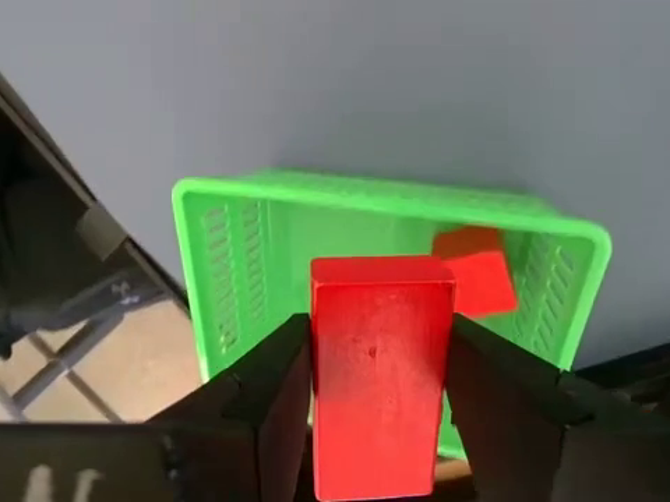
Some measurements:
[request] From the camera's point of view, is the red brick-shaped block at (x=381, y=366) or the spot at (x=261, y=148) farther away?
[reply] spot at (x=261, y=148)
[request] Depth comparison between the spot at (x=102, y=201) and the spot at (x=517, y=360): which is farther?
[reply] spot at (x=102, y=201)
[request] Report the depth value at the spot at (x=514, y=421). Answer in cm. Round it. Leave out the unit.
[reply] 7
